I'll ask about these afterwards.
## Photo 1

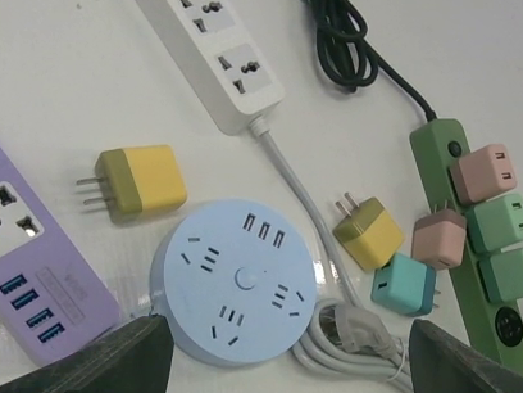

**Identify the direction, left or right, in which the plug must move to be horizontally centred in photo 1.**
Left.

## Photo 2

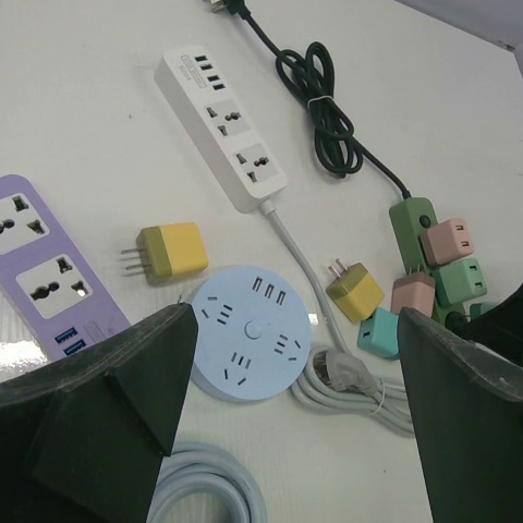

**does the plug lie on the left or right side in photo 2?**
Right.

